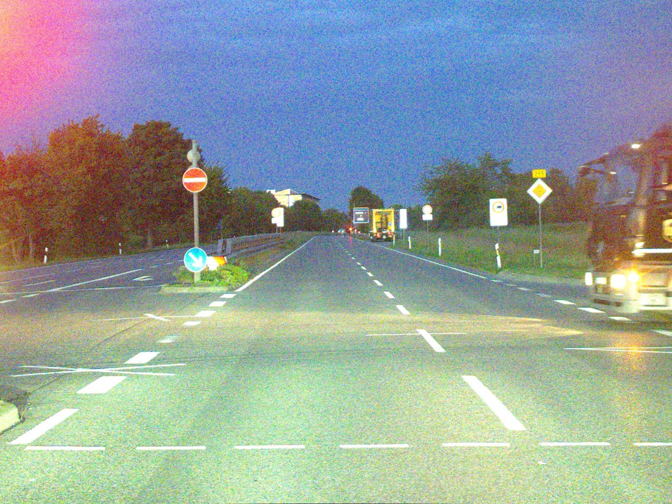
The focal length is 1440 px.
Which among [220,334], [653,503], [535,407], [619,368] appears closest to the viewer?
[653,503]

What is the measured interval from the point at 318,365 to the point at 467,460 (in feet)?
22.2

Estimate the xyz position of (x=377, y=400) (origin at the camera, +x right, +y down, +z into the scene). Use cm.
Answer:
(37, 132, 1287)

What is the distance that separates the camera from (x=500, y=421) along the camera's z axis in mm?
11437

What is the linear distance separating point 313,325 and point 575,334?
4.25 m

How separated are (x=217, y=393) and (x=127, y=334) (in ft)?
24.5

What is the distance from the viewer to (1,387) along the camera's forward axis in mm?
13808

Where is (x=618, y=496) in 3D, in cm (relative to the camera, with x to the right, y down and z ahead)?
(162, 139, 824)

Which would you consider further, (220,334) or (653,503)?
(220,334)

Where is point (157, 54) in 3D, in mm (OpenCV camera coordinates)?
(-4298, -4719, 34665)

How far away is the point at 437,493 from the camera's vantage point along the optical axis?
8.33m

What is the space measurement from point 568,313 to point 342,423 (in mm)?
15474

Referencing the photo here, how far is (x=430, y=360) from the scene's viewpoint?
16661mm

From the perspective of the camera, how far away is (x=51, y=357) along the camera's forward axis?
1734 cm

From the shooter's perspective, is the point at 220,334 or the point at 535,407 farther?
the point at 220,334

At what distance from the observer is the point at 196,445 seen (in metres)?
10.2

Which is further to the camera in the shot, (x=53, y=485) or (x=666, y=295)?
(x=666, y=295)

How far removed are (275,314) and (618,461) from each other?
16.4 meters

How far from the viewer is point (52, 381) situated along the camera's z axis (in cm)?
1432

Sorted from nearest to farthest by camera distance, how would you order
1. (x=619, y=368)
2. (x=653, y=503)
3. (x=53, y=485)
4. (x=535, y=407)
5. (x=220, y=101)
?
(x=653, y=503), (x=53, y=485), (x=535, y=407), (x=619, y=368), (x=220, y=101)

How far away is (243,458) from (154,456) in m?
0.60

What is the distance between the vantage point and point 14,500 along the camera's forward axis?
26.7 ft

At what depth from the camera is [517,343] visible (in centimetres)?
1934
